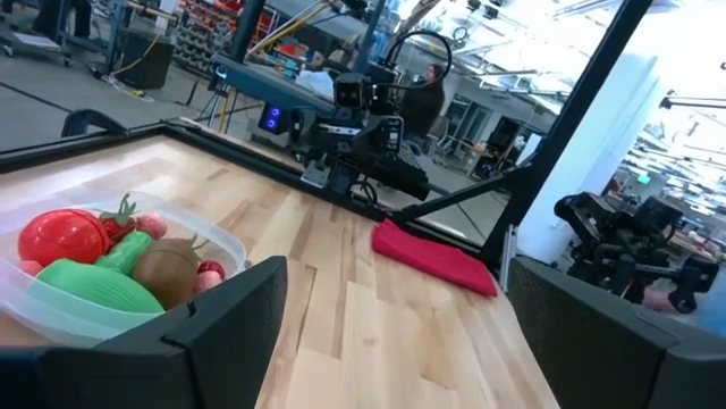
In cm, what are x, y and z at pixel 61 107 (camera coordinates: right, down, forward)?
(-223.0, -73.8, 266.0)

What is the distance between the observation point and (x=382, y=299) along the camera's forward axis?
1.618 feet

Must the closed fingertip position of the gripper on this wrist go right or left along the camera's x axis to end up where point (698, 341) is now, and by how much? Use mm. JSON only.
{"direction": "right", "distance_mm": 44}

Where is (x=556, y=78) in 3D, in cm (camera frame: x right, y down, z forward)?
(226.3, -153.6, 433.7)

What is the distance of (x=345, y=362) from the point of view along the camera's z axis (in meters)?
0.353

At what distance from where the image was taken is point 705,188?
3.614 metres

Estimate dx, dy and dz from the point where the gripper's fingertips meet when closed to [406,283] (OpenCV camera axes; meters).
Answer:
(0.052, 0.096, 0.453)

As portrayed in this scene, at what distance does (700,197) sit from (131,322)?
16.026 ft

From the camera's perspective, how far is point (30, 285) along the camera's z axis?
227mm

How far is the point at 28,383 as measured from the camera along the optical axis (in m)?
0.036

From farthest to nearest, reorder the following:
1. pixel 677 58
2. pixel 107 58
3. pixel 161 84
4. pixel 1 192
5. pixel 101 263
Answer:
1. pixel 161 84
2. pixel 107 58
3. pixel 677 58
4. pixel 1 192
5. pixel 101 263

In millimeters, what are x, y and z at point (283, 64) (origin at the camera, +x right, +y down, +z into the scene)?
(-287, -496, 1263)

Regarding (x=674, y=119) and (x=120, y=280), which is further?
(x=674, y=119)

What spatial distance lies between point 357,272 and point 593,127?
150.19 inches

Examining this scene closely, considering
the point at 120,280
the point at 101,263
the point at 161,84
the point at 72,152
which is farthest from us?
the point at 161,84

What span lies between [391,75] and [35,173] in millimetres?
487

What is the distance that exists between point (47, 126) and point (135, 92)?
4.619 feet

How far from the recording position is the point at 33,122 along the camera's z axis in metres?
2.333

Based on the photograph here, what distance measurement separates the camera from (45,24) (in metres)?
3.537

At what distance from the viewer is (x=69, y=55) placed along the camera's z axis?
361.0 centimetres

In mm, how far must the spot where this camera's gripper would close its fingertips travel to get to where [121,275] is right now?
234

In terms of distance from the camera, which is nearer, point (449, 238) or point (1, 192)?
point (1, 192)

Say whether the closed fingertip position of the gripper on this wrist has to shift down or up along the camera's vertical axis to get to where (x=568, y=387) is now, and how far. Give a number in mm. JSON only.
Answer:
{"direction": "down", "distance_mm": 21}

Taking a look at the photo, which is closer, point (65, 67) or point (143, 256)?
point (143, 256)

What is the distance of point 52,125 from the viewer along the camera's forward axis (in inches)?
94.71

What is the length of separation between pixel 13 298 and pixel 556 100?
489.9cm

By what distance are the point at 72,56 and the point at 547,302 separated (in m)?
4.889
